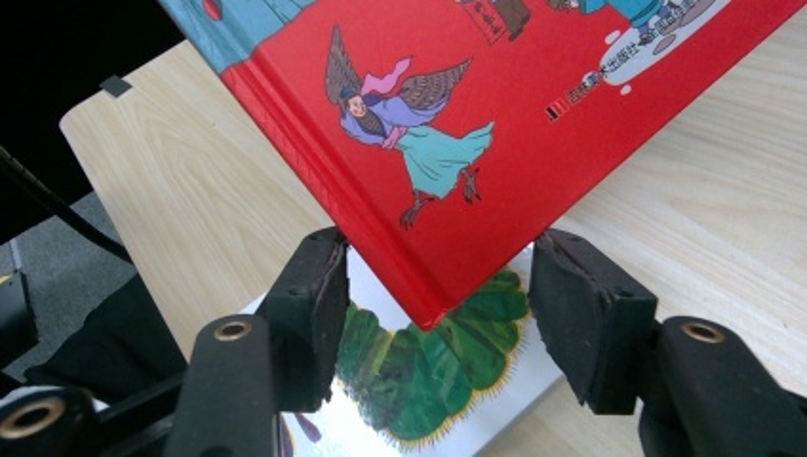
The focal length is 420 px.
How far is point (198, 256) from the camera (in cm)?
27.0
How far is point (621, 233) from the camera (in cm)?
21.4
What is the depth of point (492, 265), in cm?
9.1
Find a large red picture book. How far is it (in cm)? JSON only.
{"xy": [450, 111], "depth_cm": 8.6}
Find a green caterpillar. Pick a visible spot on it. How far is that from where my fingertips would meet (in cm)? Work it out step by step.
Where the fingertips would meet: at (435, 251), depth ≈ 11.2 cm
Green caterpillar: at (415, 376), depth ≈ 18.0 cm
Forward = object depth - fingertip depth = 18.0 - 11.2 = 6.8 cm
Right of the fingertips ≈ -0.3 cm
Down from the fingertips ≈ 5.8 cm
Total distance = √(forward² + right² + down²) = √(6.8² + (-0.3)² + 5.8²) = 8.9 cm
